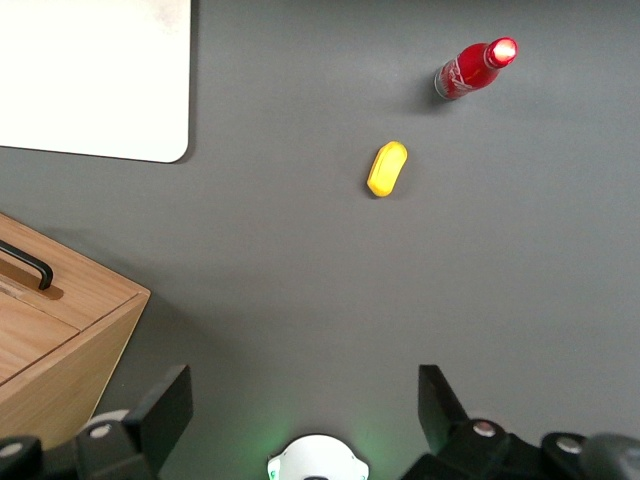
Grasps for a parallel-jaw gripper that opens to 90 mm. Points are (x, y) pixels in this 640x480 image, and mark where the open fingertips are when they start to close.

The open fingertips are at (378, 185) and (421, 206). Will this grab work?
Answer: No

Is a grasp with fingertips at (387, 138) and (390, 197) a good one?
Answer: Yes

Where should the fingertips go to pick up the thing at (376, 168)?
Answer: [[367, 159], [401, 176]]

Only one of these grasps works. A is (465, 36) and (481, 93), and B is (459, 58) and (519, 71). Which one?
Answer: B

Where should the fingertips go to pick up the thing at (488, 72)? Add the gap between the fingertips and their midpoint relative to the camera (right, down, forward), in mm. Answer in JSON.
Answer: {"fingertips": [[478, 31], [490, 90]], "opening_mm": 63, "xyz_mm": [176, -197, 421]}

